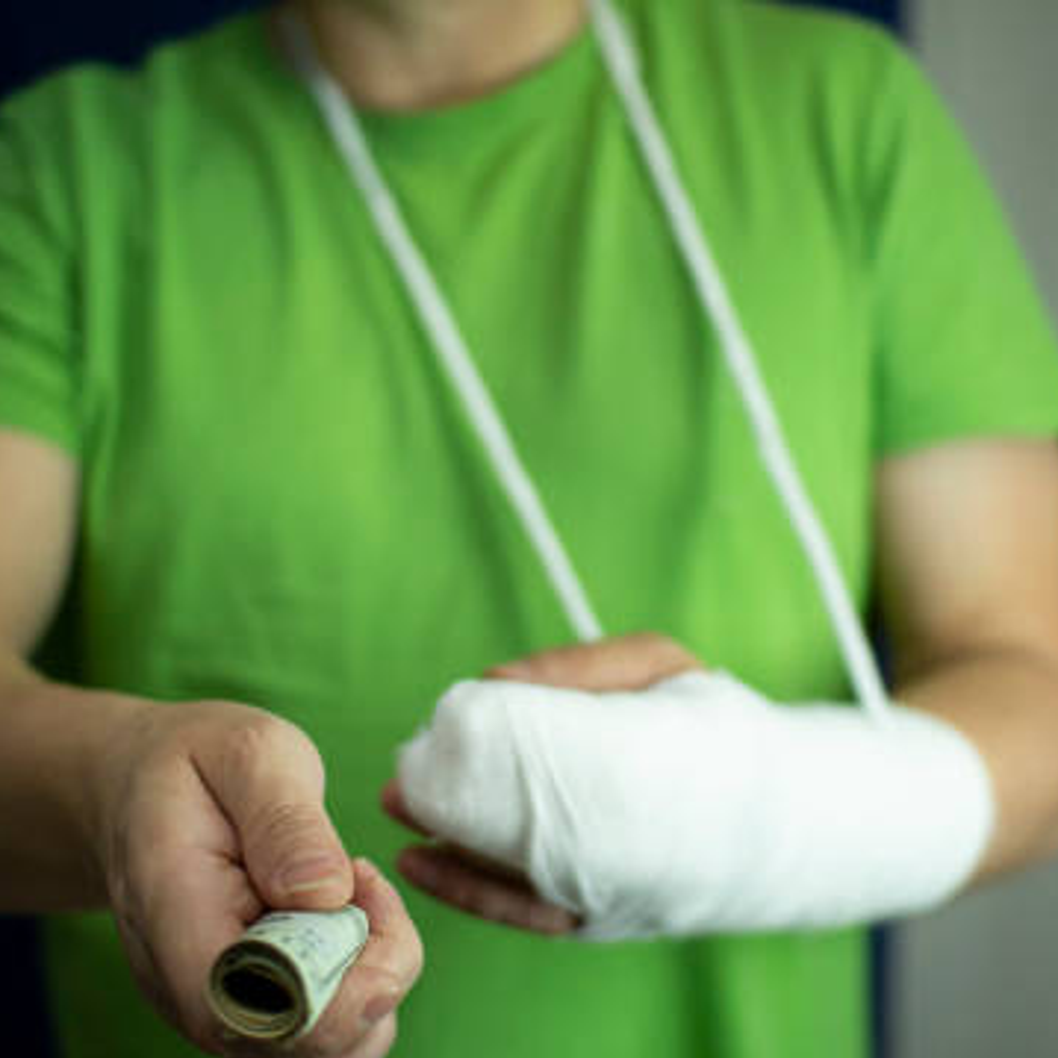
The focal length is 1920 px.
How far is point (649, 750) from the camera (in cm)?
75.6
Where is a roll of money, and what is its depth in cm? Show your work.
Location: (284, 971)
Edges: (219, 1018), (363, 912)
Size in pixels = √((363 − 219)² + (1018 − 912)²) = 179 px
Actual size ≈ 5.0 cm
Depth = focal length × actual size / size in pixels = 1920 × 5.0 / 179 = 53.6 cm
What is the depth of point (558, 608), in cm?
79.2
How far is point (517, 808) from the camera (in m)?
0.718
